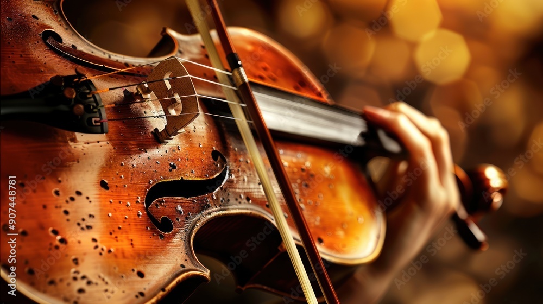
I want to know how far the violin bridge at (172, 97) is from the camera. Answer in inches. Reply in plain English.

10.3 inches.

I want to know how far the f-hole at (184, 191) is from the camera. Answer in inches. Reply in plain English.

10.5 inches.

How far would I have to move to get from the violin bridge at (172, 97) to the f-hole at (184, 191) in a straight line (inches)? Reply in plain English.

Somewhere around 1.9 inches.

